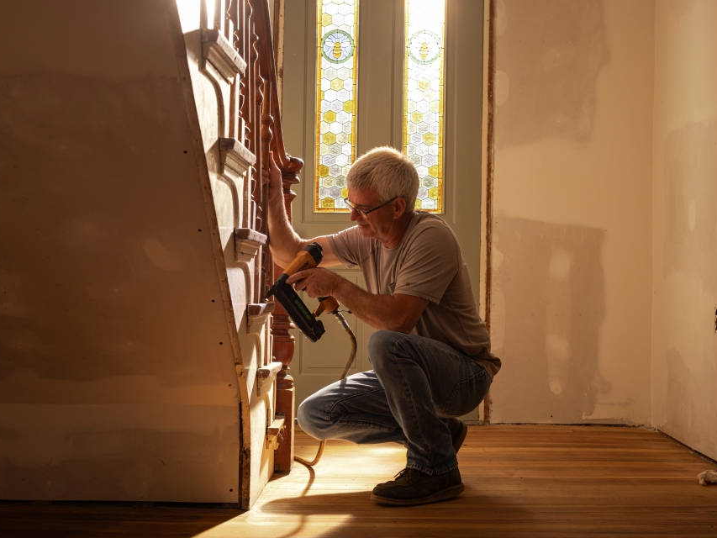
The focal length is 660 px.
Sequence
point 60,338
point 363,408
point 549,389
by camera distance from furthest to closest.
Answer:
point 549,389, point 363,408, point 60,338

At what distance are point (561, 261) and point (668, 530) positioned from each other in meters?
1.77

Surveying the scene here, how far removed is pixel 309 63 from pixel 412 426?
219 cm

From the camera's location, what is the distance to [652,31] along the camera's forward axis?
3277mm

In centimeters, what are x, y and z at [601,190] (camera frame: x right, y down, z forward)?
(121, -39, 325)

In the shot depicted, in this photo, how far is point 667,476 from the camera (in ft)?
7.28

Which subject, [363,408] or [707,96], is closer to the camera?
[363,408]

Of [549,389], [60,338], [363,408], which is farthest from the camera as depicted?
[549,389]

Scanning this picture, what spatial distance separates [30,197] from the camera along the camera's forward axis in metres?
1.41

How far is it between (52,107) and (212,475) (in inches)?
39.5

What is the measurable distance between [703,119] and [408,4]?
1555 millimetres

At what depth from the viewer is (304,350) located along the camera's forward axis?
3325 mm

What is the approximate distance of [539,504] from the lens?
6.03ft

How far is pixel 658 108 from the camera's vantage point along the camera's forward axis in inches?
126

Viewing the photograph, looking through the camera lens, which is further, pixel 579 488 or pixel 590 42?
pixel 590 42

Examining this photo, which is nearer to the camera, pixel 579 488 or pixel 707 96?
pixel 579 488

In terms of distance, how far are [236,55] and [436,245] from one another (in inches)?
30.5

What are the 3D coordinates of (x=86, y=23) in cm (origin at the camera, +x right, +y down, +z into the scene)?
(-50, -45, 121)

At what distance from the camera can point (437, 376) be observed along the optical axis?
1878mm

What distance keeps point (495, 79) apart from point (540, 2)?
450 mm

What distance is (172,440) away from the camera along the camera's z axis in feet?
5.77

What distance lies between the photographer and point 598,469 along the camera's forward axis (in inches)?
90.3

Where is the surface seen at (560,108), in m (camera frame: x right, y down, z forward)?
(1.01, -0.80, 3.27)
